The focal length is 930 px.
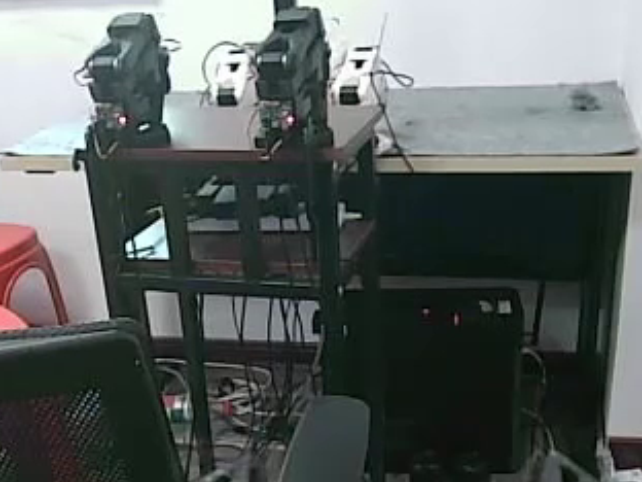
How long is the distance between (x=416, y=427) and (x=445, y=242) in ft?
1.170

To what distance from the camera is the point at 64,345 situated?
448mm

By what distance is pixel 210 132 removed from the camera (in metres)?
1.288

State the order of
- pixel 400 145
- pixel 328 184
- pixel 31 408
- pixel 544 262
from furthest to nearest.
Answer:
1. pixel 544 262
2. pixel 400 145
3. pixel 328 184
4. pixel 31 408

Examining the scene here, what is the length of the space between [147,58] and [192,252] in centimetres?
26.2

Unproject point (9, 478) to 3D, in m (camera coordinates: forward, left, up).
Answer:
(0.500, 0.169, -0.129)

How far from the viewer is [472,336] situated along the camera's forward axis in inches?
65.34

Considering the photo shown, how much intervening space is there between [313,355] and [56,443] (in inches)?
53.32

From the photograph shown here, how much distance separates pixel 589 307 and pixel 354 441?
105.6 centimetres

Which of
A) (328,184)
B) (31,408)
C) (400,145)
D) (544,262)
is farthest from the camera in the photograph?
(544,262)

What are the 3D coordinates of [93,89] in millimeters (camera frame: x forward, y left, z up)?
(1178, 282, 187)

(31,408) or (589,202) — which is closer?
(31,408)

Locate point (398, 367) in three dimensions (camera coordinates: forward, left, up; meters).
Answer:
(1.706, -0.143, -0.234)

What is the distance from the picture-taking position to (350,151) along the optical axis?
1.224 metres

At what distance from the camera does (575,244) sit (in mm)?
1687

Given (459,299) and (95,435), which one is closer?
(95,435)

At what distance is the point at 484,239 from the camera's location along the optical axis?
1.701 meters

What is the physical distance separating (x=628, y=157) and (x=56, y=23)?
1213 mm

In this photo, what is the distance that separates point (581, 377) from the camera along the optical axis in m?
1.857

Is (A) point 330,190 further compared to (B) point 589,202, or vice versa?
(B) point 589,202

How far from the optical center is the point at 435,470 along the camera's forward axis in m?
1.714

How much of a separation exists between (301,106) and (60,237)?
3.842 feet

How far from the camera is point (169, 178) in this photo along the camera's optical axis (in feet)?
4.038
